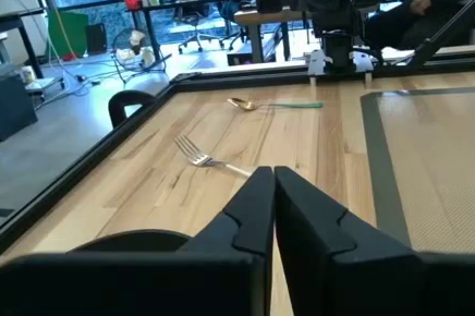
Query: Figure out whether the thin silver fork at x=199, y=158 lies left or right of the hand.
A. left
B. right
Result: A.
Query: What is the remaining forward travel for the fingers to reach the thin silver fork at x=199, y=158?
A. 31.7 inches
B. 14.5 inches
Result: B.
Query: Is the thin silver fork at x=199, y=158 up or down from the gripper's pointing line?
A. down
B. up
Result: A.
